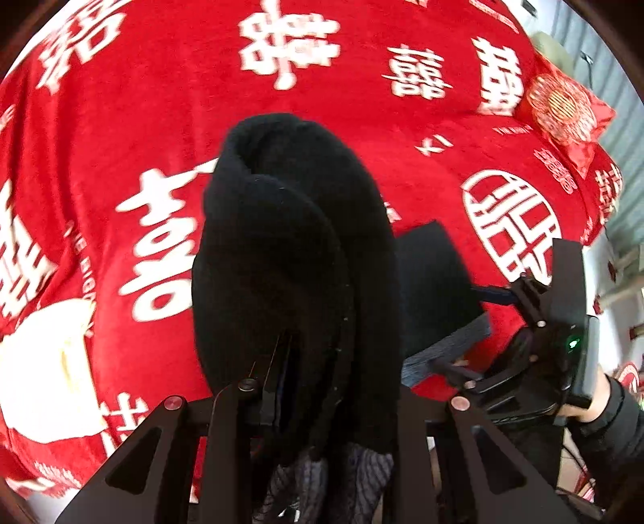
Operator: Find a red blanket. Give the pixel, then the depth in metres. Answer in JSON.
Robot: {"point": [403, 161], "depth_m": 0.431}
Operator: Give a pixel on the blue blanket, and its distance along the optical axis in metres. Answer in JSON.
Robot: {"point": null, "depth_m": null}
